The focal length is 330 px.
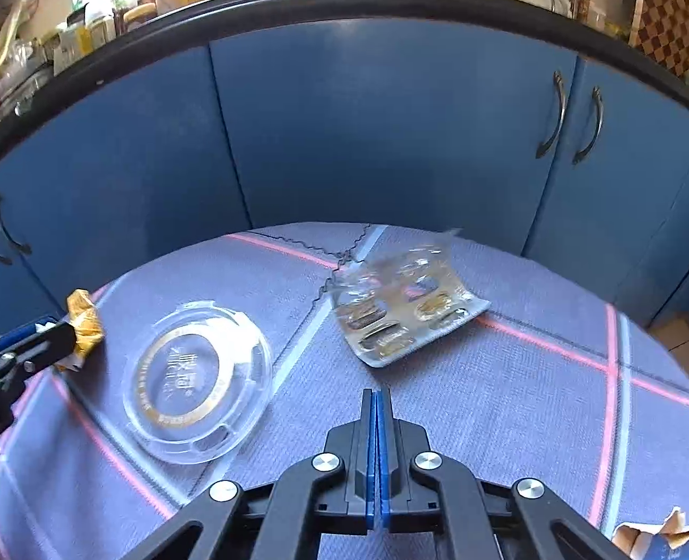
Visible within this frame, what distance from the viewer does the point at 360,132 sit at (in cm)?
29.4

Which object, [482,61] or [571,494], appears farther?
[482,61]

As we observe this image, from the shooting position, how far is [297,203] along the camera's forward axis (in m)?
0.34

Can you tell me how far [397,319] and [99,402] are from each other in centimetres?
17.7

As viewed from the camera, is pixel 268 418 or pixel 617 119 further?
pixel 617 119

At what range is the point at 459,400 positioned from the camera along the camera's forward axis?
0.13 metres

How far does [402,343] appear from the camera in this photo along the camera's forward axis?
0.480ft

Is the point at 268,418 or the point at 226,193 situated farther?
the point at 226,193

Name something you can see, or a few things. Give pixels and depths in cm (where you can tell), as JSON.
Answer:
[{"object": "blister pack", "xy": [407, 308], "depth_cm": 15.5}, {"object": "gold ring", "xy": [197, 379]}]

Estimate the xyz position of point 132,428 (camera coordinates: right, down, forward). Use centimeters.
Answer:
(-11.0, 7.1, 12.8)

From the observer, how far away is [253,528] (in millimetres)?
58

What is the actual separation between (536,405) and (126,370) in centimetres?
21.0

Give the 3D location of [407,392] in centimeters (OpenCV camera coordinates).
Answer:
(2.7, 5.0, 13.6)

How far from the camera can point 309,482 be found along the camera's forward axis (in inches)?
2.60

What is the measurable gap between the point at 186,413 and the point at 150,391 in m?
0.03

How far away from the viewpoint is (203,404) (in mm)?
129

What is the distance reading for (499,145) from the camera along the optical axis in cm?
31.0

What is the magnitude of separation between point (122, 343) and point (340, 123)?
255 mm
